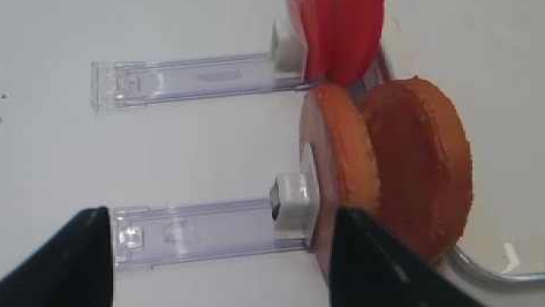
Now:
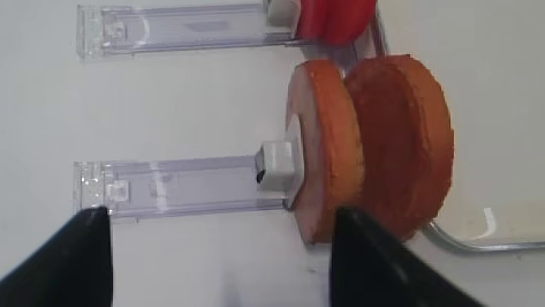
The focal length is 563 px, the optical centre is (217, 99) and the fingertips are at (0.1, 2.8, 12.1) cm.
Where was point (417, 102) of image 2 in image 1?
[428, 115]
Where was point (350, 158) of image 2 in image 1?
[364, 171]
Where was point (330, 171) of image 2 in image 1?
[344, 185]
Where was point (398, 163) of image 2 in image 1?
[416, 182]
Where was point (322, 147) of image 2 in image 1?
[334, 163]
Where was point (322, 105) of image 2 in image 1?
[331, 121]
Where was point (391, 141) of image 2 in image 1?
[407, 161]
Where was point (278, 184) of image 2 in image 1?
[295, 219]
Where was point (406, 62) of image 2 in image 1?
[413, 82]
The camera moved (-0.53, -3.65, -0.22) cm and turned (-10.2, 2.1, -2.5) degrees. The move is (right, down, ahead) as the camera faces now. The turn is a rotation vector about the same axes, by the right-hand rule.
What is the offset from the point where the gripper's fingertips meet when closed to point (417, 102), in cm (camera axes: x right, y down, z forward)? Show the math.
Same point in image 1: (428, 115)
Lens distortion: small
With the camera's turn undone = (428, 115) rotated by (10.2, -2.1, 2.5) degrees = (408, 23)
Parallax in y = 23 − 102 = -79 px
Pixels from centre = 23 − 99 = -76 px
Depth = (focal length × move down − pixels from centre × move ahead) / parallax = (563 × (-3.65) − (-76) × (-0.22)) / (-79) = (-2054.95 − 16.72) / (-79) = -2071.67 / (-79) = 26.2 cm
Right of the camera = (x − centre x) × depth / focal length = (417 − 217) × 26.2 / 563 = 9.3 cm
Down from the camera = (y − centre y) × depth / focal length = (102 − 99) × 26.2 / 563 = 0.1 cm
Offset = (right, down, depth) − fingertips = (9.3, 0.1, 26.2) − (0.1, 2.8, 12.1) = (9.2, -2.7, 14.1) cm
If I closed now, would that point be between the fingertips? no
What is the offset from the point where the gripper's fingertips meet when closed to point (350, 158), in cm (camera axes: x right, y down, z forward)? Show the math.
Same point in image 1: (364, 171)
Lens distortion: small
With the camera's turn undone = (364, 171) rotated by (10.2, -2.1, 2.5) degrees = (340, 76)
Parallax in y = 76 − 158 = -82 px
Pixels from centre = 76 − 99 = -23 px
Depth = (focal length × move down − pixels from centre × move ahead) / parallax = (563 × (-3.65) − (-23) × (-0.22)) / (-82) = (-2054.95 − 5.06) / (-82) = -2060.01 / (-82) = 25.1 cm
Right of the camera = (x − centre x) × depth / focal length = (350 − 217) × 25.1 / 563 = 5.9 cm
Down from the camera = (y − centre y) × depth / focal length = (158 − 99) × 25.1 / 563 = 2.6 cm
Offset = (right, down, depth) − fingertips = (5.9, 2.6, 25.1) − (0.1, 2.8, 12.1) = (5.8, -0.2, 13.0) cm
If I closed now, would that point be between the fingertips? no
